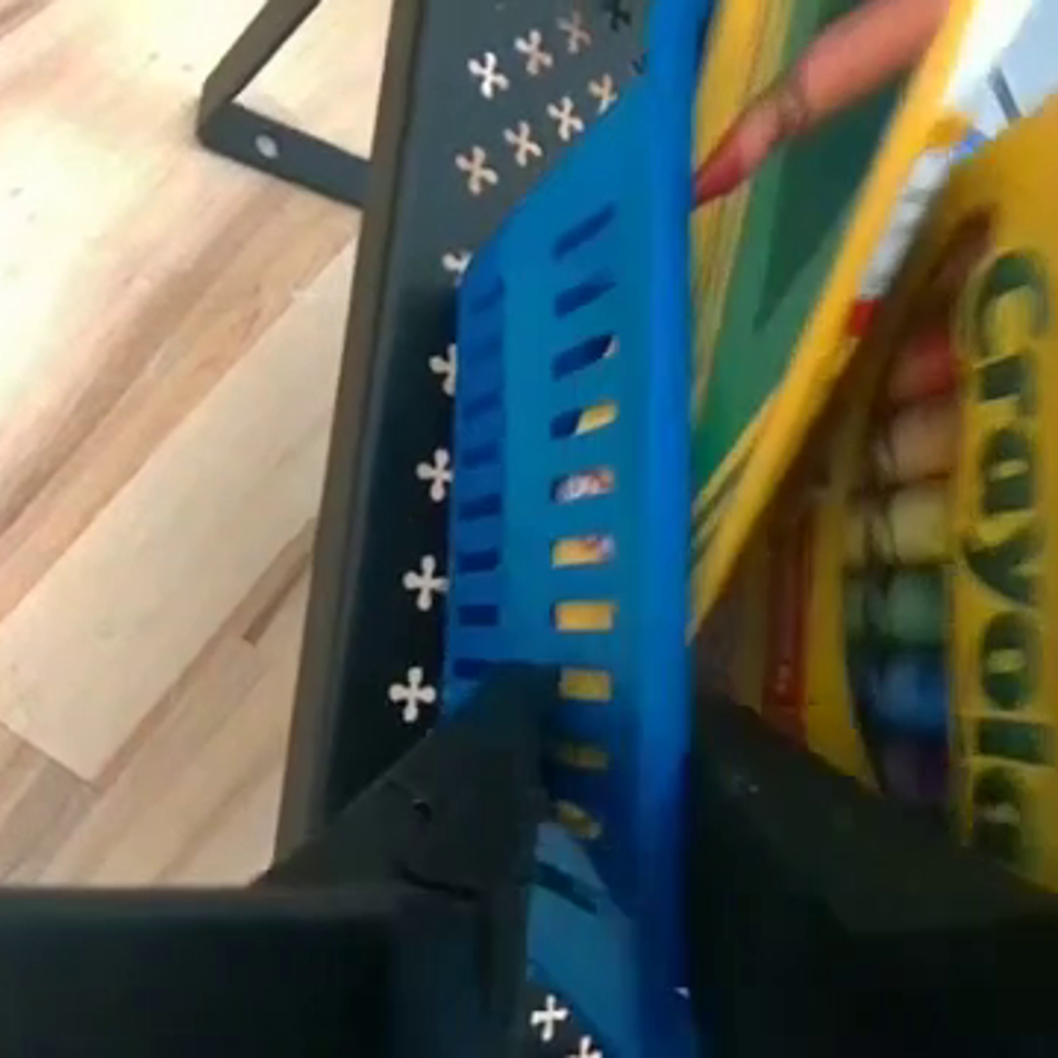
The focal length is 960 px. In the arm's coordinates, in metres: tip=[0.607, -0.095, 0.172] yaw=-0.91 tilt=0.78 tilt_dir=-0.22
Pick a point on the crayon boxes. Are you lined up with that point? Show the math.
Crayon boxes: pixel (1030, 504)
Going straight down, the gripper lands at: (609, 697)
Offset right in the picture ≈ 0.001 m
Offset up in the picture ≈ 0.017 m
Picture right, in the arm's axes = (cos(yaw), sin(yaw)) = (cos(-0.91), sin(-0.91)) = (0.614, -0.790)
Picture up, in the arm's axes = (-sin(yaw), cos(yaw)) = (0.790, 0.614)
Move = offset right * picture right + offset up * picture up = 0.001 * (0.614, -0.790) + 0.017 * (0.790, 0.614) = (0.014, 0.010) m
Goal = tip + move = (0.607, -0.095) + (0.014, 0.010) = (0.621, -0.085) m
Distance to move = sqrt(0.014^2 + 0.010^2) = 0.017 m
Lined up (within 0.02 m)? 0.017 < 0.02, so yes
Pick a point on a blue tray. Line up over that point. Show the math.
Blue tray: pixel (586, 504)
Going straight down, the gripper lands at: (609, 697)
Offset right in the picture ≈ -0.007 m
Offset up in the picture ≈ 0.022 m
Picture right, in the arm's axes = (cos(yaw), sin(yaw)) = (cos(-0.91), sin(-0.91)) = (0.614, -0.790)
Picture up, in the arm's axes = (-sin(yaw), cos(yaw)) = (0.790, 0.614)
Move = offset right * picture right + offset up * picture up = -0.007 * (0.614, -0.790) + 0.022 * (0.790, 0.614) = (0.013, 0.019) m
Goal = tip + move = (0.607, -0.095) + (0.013, 0.019) = (0.620, -0.076) m
Distance to move = sqrt(0.013^2 + 0.019^2) = 0.023 m
Lined up before moving (within 0.02 m)? 0.023 >= 0.02, so no
